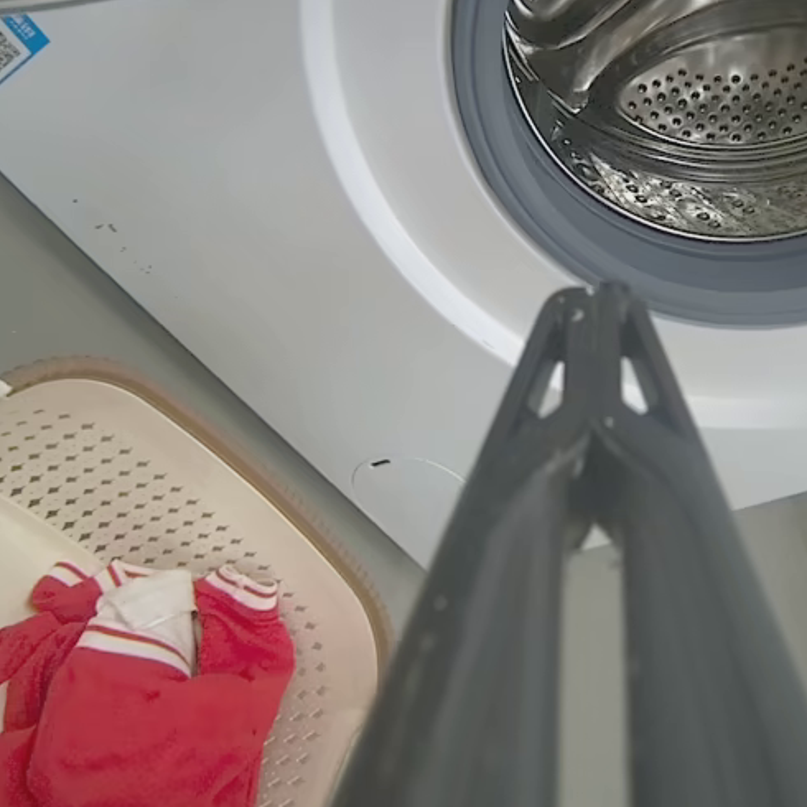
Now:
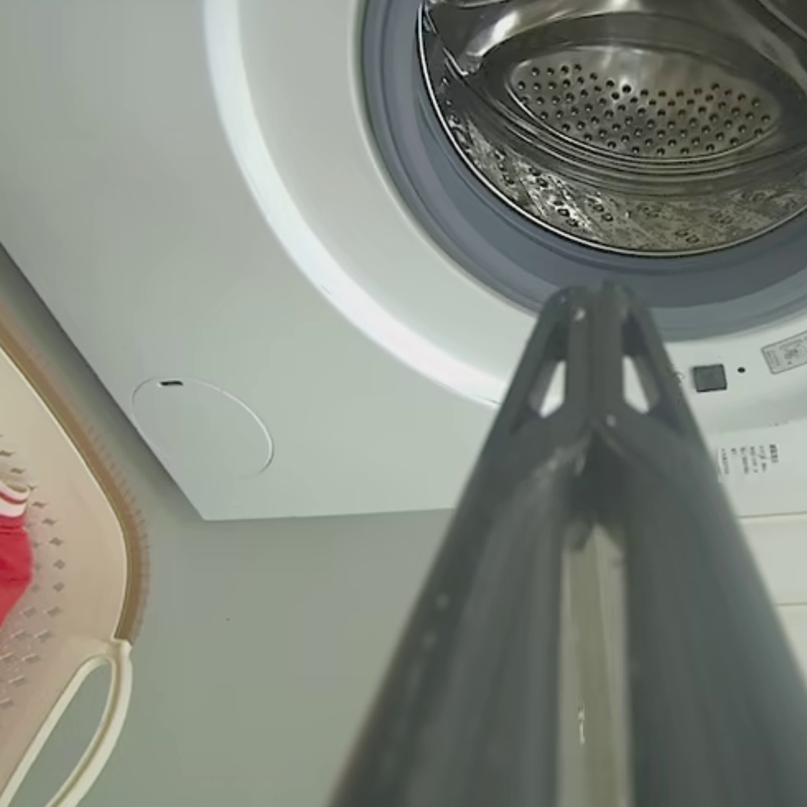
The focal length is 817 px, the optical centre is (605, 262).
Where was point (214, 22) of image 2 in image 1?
[329, 128]
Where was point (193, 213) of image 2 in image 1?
[358, 304]
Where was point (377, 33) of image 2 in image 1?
[470, 91]
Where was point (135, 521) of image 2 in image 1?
[371, 594]
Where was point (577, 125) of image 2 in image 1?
[697, 129]
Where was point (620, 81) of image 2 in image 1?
[727, 73]
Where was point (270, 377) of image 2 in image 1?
[464, 439]
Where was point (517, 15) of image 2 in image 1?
[611, 40]
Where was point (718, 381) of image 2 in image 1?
out of view
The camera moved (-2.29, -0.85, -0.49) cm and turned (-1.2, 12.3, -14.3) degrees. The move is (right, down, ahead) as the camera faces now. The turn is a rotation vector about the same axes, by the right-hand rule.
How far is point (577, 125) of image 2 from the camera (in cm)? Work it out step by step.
Same point in image 1: (697, 129)
Lens distortion: small
Corrected for the turn = (697, 129) rotated by (1.2, -12.3, 14.3) degrees = (555, 117)
Shift in x = 555 - 577 = -22 px
Pixels from centre = 555 - 605 = -50 px
Depth = (focal length × move right - pixels from centre × move ahead) / shift = (817 × (-2.29) - (-50) × (-0.49)) / (-22) = (-1870.93 - 24.5) / (-22) = -1895.43 / (-22) = 86.2 cm
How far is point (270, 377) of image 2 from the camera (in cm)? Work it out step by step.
Same point in image 1: (464, 439)
Lens distortion: small
Corrected for the turn = (464, 439) rotated by (1.2, -12.3, 14.3) degrees = (235, 367)
Shift in x = 235 - 270 = -35 px
Pixels from centre = 235 - 605 = -370 px
Depth = (focal length × move right - pixels from centre × move ahead) / shift = (817 × (-2.29) - (-370) × (-0.49)) / (-35) = (-1870.93 - 181.3) / (-35) = -2052.23 / (-35) = 58.6 cm
